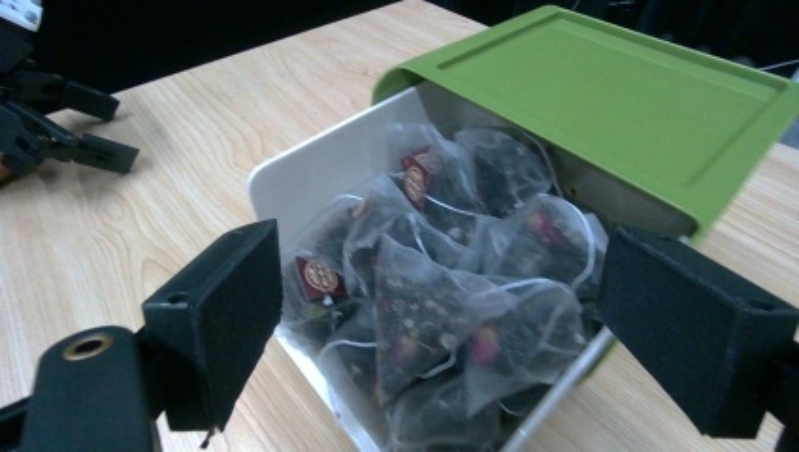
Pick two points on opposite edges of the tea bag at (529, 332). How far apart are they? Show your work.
Actual size ≈ 4.0 cm
Opposite edges: (467, 357), (579, 313)
Apparent size = √((579 - 467)² + (357 - 313)²) = 120 px
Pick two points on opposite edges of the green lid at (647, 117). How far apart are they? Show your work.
Actual size ≈ 13.5 cm
Opposite edges: (462, 41), (756, 162)
Apparent size = √((756 - 462)² + (162 - 41)²) = 318 px
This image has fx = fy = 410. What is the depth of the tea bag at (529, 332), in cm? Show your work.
Distance from the camera = focal length × actual size / apparent size = 410 × 4.0 / 120 = 13.7 cm
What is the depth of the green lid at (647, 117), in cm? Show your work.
Distance from the camera = focal length × actual size / apparent size = 410 × 13.5 / 318 = 17.4 cm
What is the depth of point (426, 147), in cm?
19.4
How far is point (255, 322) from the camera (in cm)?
8.0
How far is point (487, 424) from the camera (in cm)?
13.6
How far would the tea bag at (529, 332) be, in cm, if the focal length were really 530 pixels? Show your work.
Distance from the camera = focal length × actual size / apparent size = 530 × 4.0 / 120 = 17.7 cm
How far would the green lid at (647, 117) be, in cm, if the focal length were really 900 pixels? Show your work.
Distance from the camera = focal length × actual size / apparent size = 900 × 13.5 / 318 = 38.2 cm
